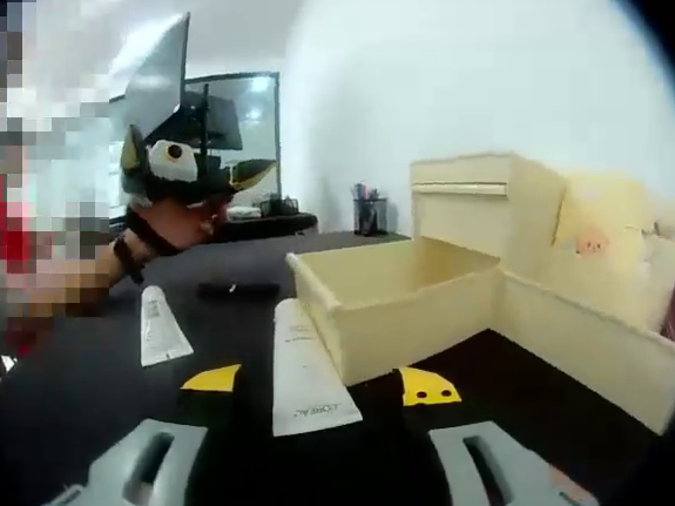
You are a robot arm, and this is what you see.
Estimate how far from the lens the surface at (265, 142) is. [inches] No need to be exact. 90
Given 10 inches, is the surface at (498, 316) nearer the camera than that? Yes.
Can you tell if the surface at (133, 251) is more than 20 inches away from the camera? No.
